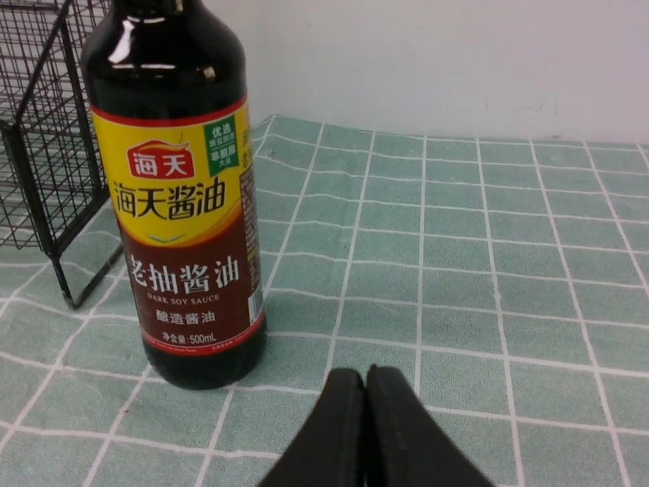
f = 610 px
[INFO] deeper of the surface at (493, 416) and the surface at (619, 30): the surface at (619, 30)
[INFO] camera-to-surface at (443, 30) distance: 0.526 m
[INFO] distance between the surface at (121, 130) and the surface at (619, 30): 0.449 m
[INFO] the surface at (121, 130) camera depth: 0.230 m
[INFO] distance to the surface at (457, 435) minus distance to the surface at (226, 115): 0.064 m
